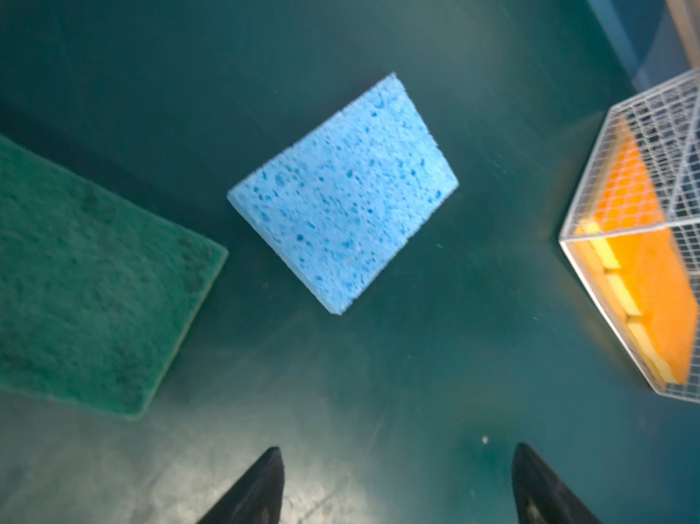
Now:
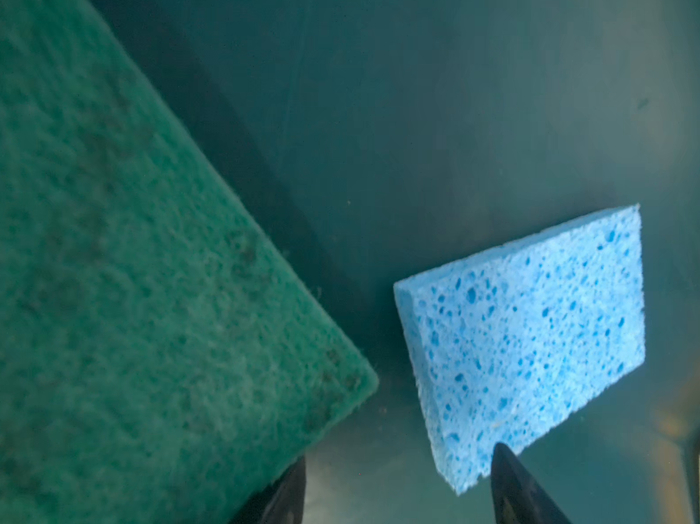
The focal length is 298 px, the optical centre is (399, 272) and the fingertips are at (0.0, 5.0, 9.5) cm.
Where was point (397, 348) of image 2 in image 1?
[254, 239]
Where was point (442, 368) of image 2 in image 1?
[281, 235]
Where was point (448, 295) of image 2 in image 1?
[260, 185]
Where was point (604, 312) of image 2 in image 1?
[402, 159]
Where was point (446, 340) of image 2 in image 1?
[276, 216]
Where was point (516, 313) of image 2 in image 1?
[324, 181]
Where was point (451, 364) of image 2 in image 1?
[289, 231]
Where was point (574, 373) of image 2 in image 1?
[397, 209]
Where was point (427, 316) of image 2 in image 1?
[251, 204]
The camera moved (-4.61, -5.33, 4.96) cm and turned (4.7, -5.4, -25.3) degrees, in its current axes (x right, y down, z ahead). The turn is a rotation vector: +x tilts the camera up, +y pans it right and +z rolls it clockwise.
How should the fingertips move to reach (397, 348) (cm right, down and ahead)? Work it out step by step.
Match in image 1: (254, 239)
Lens distortion: small
Corrected for the turn = (254, 239) rotated by (-4.7, 5.4, 25.3) degrees = (309, 214)
Parallax in y = 214 - 348 = -134 px
Pixels from centre = 214 - 272 = -58 px
Depth = (focal length * move down - pixels from centre * move ahead) / parallax = (298 * (-5.33) - (-58) * 4.96) / (-134) = (-1588.34 - (-287.68)) / (-134) = -1300.66 / (-134) = 9.7 cm
Right of the camera ~ 0.0 cm
Down from the camera ~ 2.3 cm
Offset = (right, down, depth) - fingertips = (0.0, 2.3, 9.7) - (0.0, 5.0, 9.5) = (0.0, -2.7, 0.2) cm
Between the fingers? no
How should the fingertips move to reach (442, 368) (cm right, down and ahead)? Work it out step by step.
Match in image 1: (281, 235)
Lens distortion: small
Corrected for the turn = (281, 235) rotated by (-4.7, 5.4, 25.3) degrees = (333, 221)
Parallax in y = 221 - 368 = -147 px
Pixels from centre = 221 - 272 = -51 px
Depth = (focal length * move down - pixels from centre * move ahead) / parallax = (298 * (-5.33) - (-51) * 4.96) / (-147) = (-1588.34 - (-252.96)) / (-147) = -1335.38 / (-147) = 9.1 cm
Right of the camera ~ 1.3 cm
Down from the camera ~ 2.7 cm
Offset = (right, down, depth) - fingertips = (1.3, 2.7, 9.1) - (0.0, 5.0, 9.5) = (1.3, -2.3, -0.4) cm
Between the fingers? no
